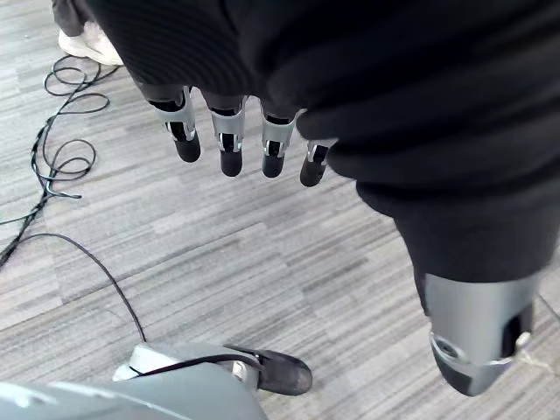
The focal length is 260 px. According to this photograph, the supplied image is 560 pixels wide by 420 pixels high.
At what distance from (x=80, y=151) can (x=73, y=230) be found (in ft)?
0.87

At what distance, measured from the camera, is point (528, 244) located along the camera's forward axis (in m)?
0.08

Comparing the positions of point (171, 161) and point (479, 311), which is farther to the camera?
point (171, 161)

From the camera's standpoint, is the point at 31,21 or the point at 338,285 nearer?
the point at 338,285

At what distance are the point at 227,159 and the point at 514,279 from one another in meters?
0.17

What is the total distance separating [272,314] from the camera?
571 millimetres

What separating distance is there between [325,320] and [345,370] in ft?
0.32

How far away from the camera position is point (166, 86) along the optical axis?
9.4 cm

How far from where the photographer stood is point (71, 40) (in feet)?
2.81

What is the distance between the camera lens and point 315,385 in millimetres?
513

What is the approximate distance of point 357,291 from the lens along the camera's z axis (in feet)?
1.96

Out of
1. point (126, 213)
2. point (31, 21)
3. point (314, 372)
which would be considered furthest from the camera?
point (31, 21)

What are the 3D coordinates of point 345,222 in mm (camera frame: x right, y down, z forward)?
(150, 12, 684)

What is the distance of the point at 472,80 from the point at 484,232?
48 millimetres

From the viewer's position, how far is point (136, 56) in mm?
73

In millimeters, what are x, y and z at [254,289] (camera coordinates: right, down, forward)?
(-75, 161, 595)

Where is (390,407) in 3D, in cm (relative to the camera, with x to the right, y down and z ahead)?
(19.6, 35.9, 49.8)

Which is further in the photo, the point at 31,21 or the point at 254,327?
the point at 31,21

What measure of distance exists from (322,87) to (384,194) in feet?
0.12

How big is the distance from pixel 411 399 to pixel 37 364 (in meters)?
0.74

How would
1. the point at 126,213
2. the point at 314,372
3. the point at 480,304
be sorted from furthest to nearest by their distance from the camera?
the point at 126,213
the point at 314,372
the point at 480,304

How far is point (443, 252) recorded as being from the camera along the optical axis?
9.3 cm

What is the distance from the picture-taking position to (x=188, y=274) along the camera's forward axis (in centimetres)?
60.8
